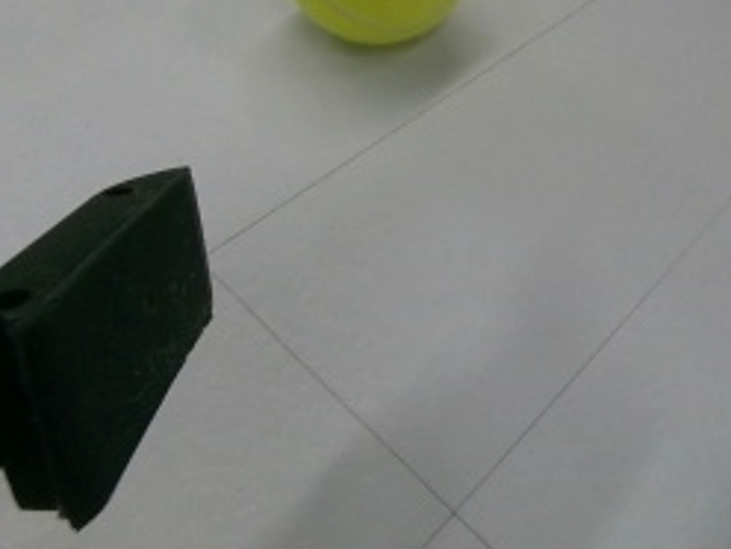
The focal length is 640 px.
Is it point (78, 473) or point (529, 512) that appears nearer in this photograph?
point (78, 473)

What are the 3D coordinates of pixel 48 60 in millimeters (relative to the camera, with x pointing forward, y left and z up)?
(223, 103, 71)

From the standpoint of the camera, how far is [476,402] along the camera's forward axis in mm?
148

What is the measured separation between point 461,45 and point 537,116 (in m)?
0.044

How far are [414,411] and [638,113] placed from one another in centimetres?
13.1

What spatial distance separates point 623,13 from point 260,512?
0.221 m

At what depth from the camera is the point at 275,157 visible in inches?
7.70

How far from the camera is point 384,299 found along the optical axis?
165 mm

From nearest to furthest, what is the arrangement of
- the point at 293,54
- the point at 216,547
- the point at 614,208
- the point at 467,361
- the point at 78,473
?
the point at 78,473 → the point at 216,547 → the point at 467,361 → the point at 614,208 → the point at 293,54

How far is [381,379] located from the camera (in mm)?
152

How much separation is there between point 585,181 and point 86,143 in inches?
5.87

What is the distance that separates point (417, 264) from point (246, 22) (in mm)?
123

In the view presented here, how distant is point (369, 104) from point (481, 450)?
4.66 inches

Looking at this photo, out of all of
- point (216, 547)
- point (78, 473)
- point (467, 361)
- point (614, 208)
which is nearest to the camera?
point (78, 473)

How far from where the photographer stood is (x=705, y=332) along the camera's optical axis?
0.157 metres

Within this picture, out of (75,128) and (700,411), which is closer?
(700,411)

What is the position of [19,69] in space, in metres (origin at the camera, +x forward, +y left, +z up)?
(0.220, 0.111, 0.067)

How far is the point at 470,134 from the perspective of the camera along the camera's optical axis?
7.89 inches

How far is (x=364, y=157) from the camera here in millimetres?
195

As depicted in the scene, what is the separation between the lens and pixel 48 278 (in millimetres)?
71

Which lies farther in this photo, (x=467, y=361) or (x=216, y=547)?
(x=467, y=361)

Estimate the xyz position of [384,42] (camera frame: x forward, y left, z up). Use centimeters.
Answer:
(21.4, -0.7, 7.8)

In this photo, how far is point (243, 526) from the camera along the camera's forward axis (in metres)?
0.134
